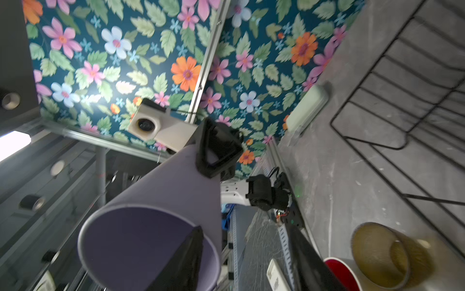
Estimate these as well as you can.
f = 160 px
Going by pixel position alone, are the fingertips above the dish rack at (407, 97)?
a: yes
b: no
b

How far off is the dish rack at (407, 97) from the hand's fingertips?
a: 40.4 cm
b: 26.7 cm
a

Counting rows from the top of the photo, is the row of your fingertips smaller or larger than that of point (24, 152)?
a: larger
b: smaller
a

